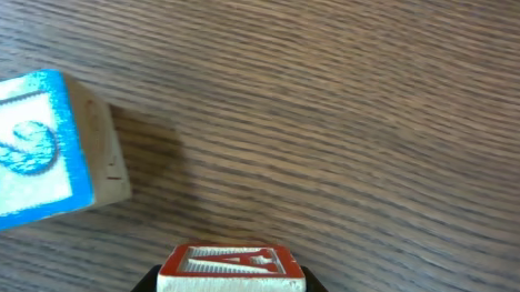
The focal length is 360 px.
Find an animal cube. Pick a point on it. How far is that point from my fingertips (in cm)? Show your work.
Where the fingertips would meet: pixel (232, 284), depth ≈ 9.5 cm
Animal cube: pixel (26, 148), depth ≈ 7.2 cm
Ahead = object depth − fingertip depth = 7.2 − 9.5 = -2.3 cm
Right of the fingertips ≈ -4.1 cm
Down from the fingertips ≈ -3.6 cm
Straight-line distance = √(ahead² + right² + down²) = √((-2.3)² + (-4.1)² + (-3.6)²) = 5.9 cm
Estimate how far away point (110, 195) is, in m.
0.081
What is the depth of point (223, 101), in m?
0.104
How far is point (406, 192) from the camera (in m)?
0.103
